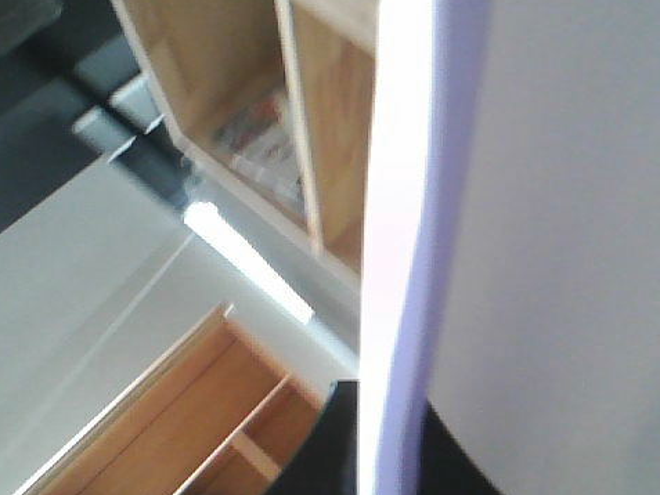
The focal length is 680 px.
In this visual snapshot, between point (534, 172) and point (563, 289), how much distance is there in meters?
0.073

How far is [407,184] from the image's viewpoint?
81 millimetres

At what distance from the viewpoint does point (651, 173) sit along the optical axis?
23.7 cm

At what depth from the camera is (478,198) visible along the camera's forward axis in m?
0.404

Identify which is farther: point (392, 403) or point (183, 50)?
point (183, 50)

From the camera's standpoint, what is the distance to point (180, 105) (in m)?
0.911

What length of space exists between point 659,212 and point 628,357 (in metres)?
0.056

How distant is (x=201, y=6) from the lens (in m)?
0.876

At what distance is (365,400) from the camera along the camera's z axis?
10.2 cm

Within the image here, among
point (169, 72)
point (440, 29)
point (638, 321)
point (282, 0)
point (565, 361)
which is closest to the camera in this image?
point (440, 29)

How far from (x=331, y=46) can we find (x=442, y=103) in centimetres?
55.6

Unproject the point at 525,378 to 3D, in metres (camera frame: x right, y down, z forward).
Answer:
(0.093, 0.062, 0.320)

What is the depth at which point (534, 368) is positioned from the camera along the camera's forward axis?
0.312 m

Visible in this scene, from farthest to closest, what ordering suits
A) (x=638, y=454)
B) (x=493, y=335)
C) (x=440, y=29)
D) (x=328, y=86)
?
(x=328, y=86) → (x=493, y=335) → (x=638, y=454) → (x=440, y=29)

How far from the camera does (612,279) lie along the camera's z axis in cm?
27.2

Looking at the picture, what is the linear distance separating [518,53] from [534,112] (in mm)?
76

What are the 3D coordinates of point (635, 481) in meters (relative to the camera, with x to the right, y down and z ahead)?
(0.098, 0.076, 0.215)

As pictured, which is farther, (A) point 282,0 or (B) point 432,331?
(A) point 282,0

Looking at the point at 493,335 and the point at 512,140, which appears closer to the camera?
the point at 512,140

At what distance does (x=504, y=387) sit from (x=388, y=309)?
28.5 cm

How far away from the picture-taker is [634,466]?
8.35 inches

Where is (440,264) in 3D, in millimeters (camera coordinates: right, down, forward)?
(13, 2, 77)
